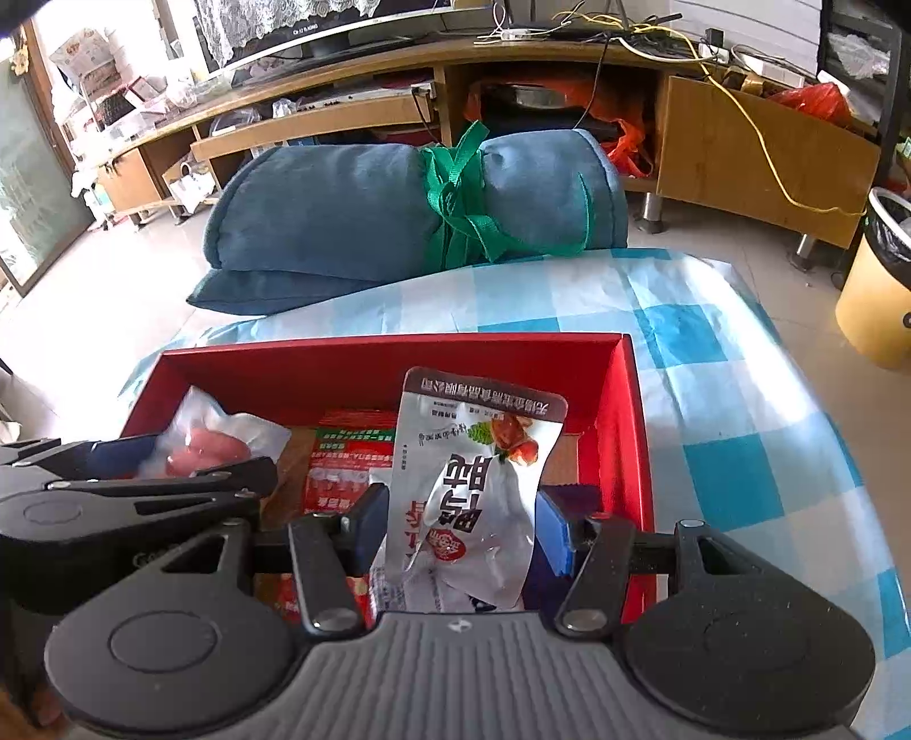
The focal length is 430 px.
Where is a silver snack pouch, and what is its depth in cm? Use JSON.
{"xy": [476, 443], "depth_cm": 14.1}
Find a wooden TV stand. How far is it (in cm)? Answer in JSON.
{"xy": [710, 160], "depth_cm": 51.8}
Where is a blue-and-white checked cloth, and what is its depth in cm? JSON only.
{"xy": [747, 456], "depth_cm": 19.3}
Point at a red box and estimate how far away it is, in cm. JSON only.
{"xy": [289, 383], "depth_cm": 22.7}
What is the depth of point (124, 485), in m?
0.095
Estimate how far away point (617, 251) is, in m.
0.295
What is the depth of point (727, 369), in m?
0.226
